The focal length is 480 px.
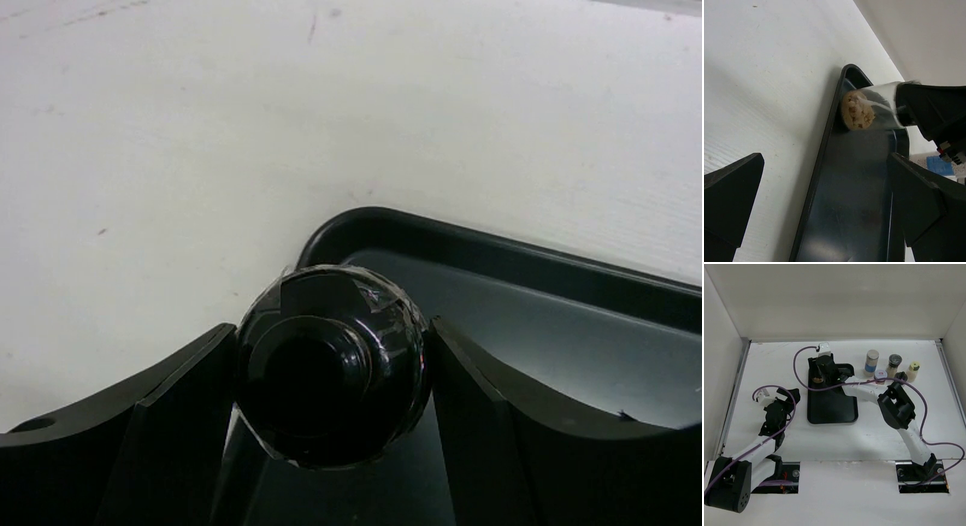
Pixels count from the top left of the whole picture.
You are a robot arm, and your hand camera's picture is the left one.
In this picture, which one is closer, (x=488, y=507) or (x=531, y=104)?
(x=488, y=507)

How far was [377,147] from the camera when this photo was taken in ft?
0.968

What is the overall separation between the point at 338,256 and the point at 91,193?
180 mm

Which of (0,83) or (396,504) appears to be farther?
(0,83)

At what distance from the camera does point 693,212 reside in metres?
0.254

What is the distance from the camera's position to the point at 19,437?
0.063 meters

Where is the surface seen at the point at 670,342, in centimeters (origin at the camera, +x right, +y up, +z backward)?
(15.9, -4.0, -23.4)

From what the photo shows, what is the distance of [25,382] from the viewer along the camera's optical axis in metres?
0.274

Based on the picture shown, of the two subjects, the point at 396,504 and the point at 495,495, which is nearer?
the point at 495,495

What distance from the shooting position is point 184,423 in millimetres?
100

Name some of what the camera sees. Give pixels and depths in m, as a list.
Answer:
- black cap [331, 377]: 0.115 m

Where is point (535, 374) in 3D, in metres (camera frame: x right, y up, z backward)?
(0.093, -0.057, -0.238)

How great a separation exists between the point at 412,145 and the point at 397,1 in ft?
0.390

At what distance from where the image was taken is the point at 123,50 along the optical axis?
1.168ft

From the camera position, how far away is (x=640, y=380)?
0.230 m

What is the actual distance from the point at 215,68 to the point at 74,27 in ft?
0.446

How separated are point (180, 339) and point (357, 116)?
0.175m

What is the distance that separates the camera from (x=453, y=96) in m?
0.300
